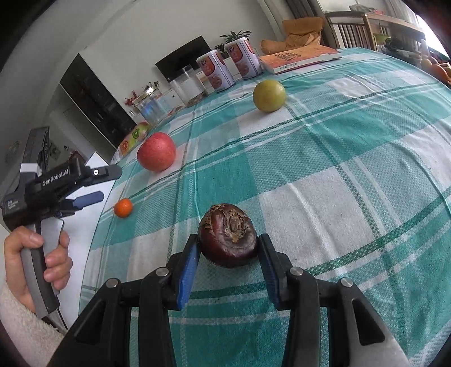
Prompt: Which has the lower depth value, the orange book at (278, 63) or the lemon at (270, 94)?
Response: lemon

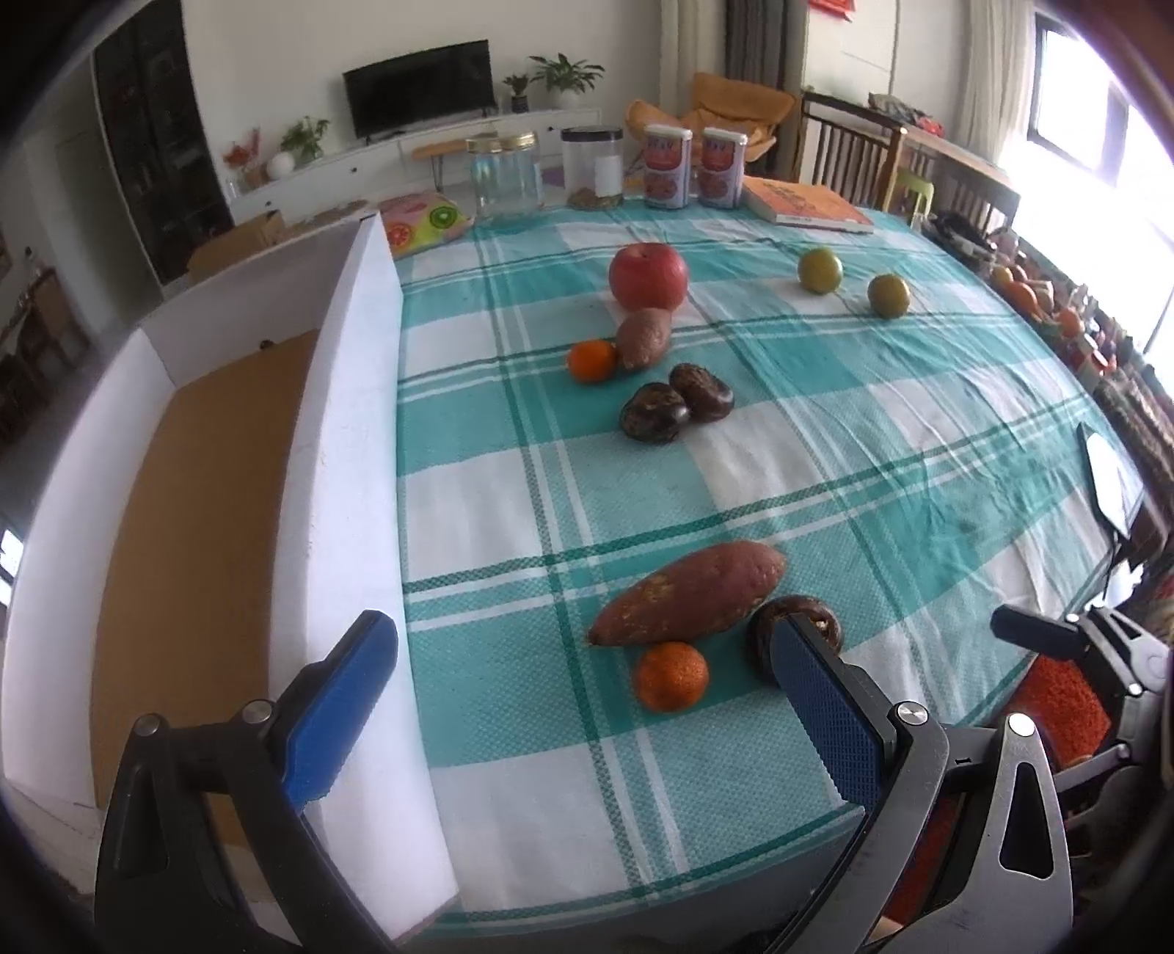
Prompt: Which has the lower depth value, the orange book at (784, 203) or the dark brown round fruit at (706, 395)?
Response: dark brown round fruit

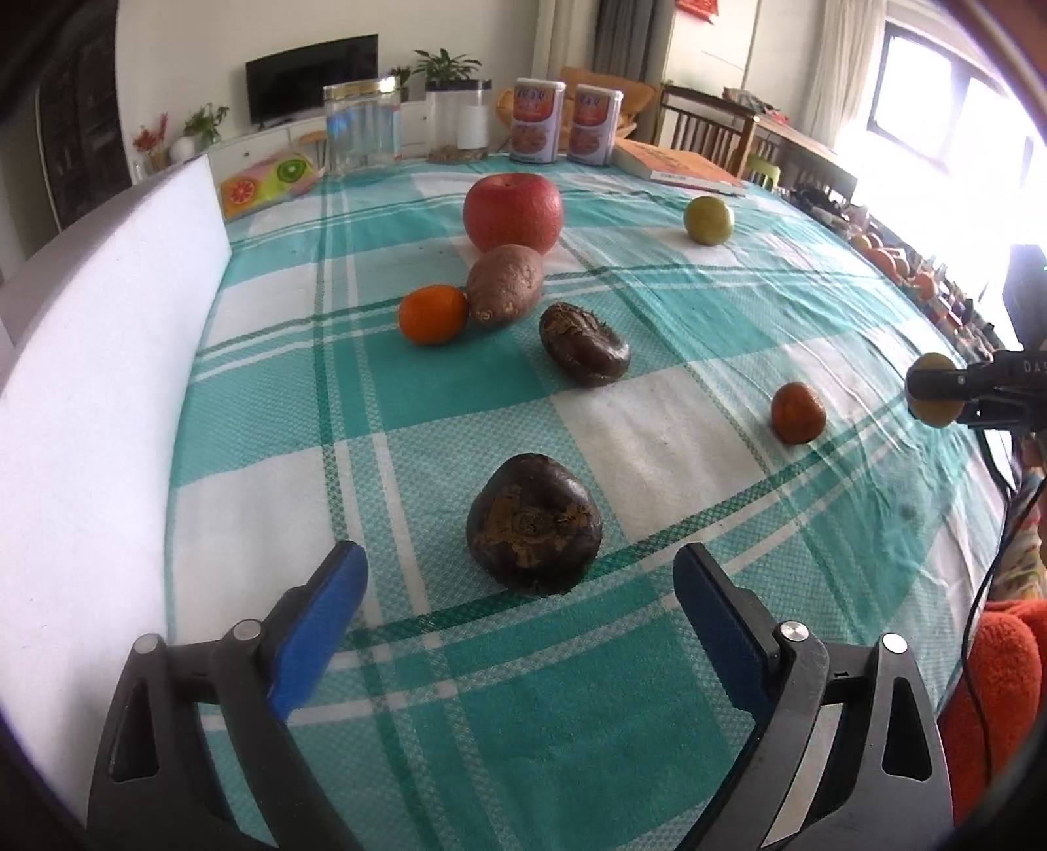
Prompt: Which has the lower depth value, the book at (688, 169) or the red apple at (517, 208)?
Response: red apple

